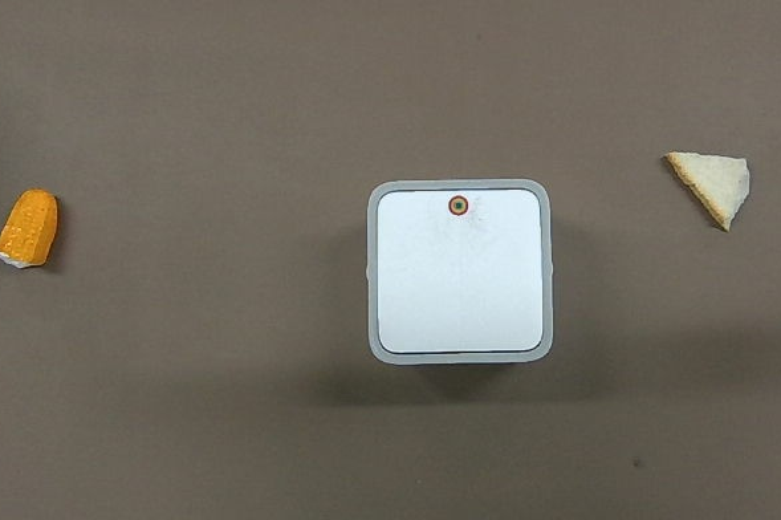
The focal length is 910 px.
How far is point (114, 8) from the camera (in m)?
0.882
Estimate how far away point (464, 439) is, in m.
0.838
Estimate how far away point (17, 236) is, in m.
0.816
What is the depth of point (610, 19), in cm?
88.0
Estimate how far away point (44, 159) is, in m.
0.866
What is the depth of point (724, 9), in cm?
88.1
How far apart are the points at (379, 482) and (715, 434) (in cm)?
31.3
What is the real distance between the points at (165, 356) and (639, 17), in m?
0.554
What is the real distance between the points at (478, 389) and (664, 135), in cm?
29.9
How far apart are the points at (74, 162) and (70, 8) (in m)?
0.152
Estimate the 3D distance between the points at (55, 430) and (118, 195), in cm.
22.3
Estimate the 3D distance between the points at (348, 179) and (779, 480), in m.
0.489
